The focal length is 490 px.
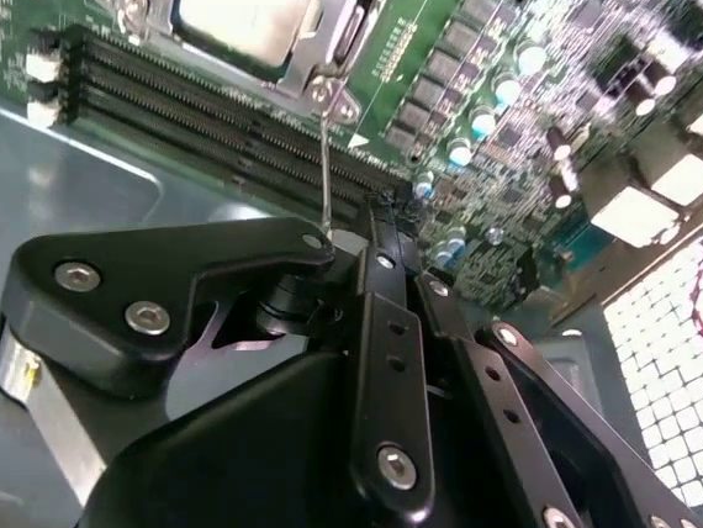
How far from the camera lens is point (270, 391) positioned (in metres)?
0.074

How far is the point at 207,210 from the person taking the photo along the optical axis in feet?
0.697

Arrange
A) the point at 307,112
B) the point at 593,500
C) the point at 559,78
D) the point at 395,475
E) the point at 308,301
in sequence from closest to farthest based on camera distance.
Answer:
the point at 395,475 < the point at 593,500 < the point at 308,301 < the point at 559,78 < the point at 307,112

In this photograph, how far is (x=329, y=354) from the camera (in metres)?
0.088

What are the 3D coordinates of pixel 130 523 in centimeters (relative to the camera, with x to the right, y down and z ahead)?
(-2.3, 2.7, 4.9)

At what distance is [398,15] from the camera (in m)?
0.160

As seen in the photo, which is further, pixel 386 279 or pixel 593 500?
pixel 386 279

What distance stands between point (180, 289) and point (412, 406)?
0.041 metres

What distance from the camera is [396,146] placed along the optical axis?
7.28 inches

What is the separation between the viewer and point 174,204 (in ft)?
0.677

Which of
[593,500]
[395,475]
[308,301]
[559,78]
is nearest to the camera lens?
[395,475]

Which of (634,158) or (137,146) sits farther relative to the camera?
(137,146)

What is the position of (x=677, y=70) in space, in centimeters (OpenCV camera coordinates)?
(10.6, -6.3, 15.9)

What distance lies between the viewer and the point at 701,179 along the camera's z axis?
0.155 metres

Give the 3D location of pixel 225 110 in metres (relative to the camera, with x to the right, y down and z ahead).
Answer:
(-0.050, -0.060, 0.190)

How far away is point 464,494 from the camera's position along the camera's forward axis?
73mm

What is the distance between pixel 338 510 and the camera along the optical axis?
0.200ft

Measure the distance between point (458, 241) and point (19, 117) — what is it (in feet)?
0.626

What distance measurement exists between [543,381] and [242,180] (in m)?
0.151

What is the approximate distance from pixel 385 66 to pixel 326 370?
4.92 inches

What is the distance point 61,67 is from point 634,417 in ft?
0.750

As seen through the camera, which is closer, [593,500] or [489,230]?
[593,500]

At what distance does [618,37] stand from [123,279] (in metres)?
0.163
